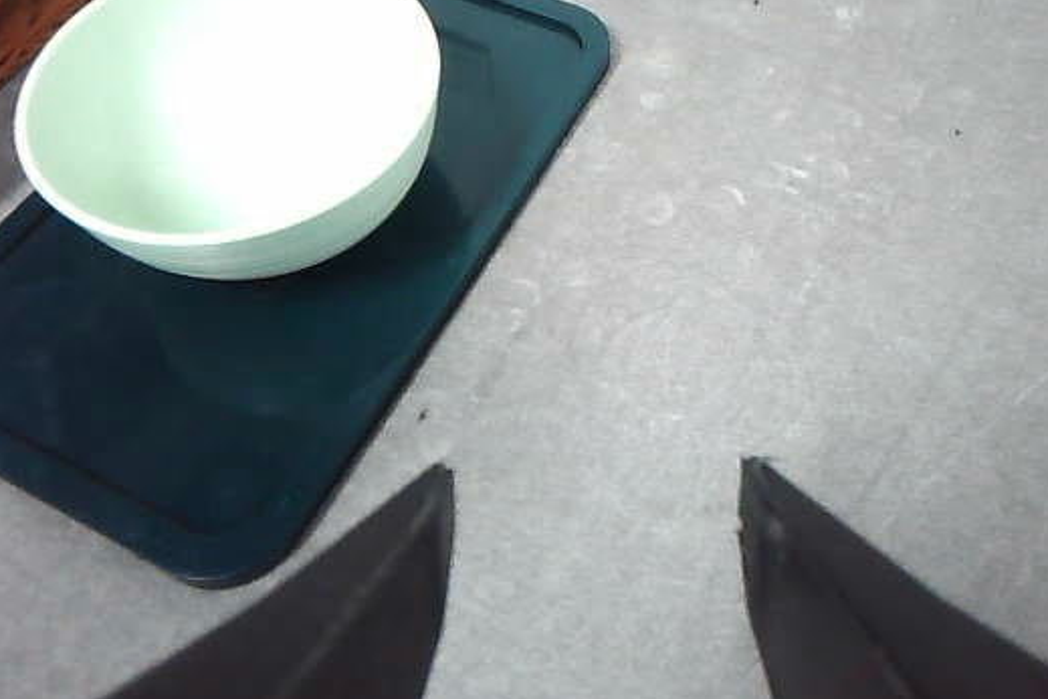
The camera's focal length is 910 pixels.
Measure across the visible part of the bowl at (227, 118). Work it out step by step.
Actual size ≈ 13.1 cm
Edges: (17, 111), (435, 111)
Apparent size = 435 - 17 = 418 px
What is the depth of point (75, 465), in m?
0.29
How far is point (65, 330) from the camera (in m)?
0.31
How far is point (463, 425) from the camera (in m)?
0.30
